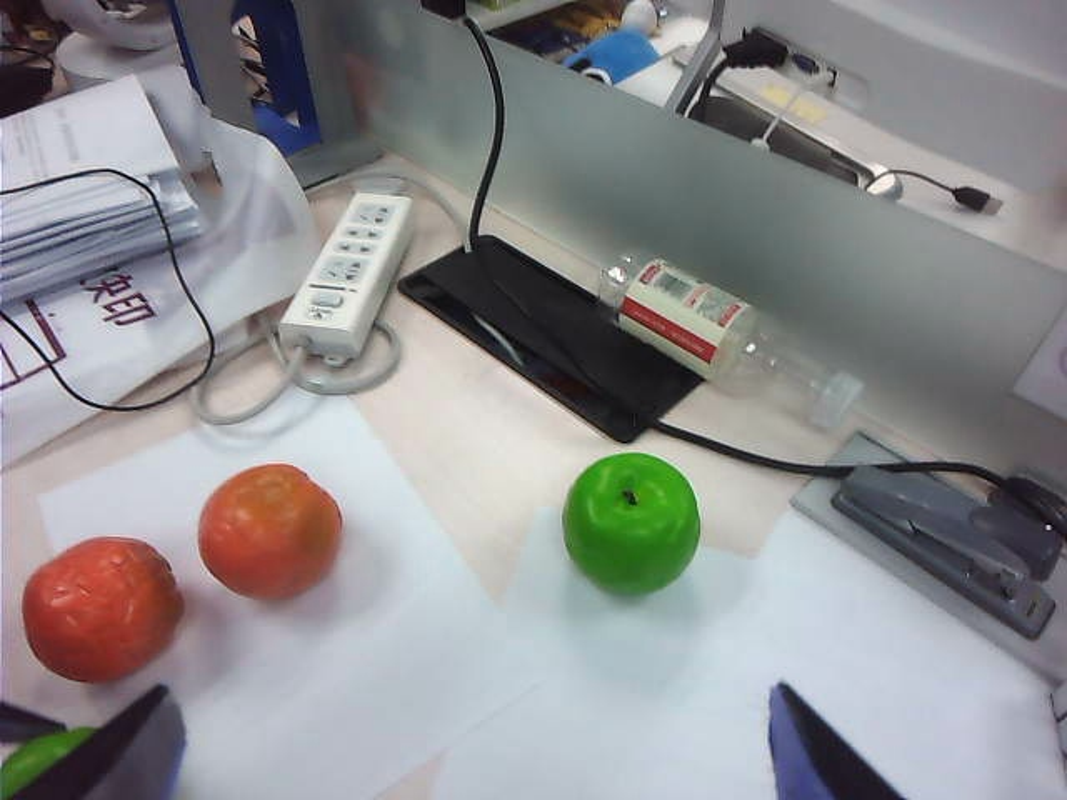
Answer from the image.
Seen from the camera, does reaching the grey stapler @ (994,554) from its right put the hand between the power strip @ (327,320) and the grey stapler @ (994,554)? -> no
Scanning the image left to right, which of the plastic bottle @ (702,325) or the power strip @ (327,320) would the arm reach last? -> the plastic bottle
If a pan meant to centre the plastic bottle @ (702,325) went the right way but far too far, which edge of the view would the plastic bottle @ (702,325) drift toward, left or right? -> left
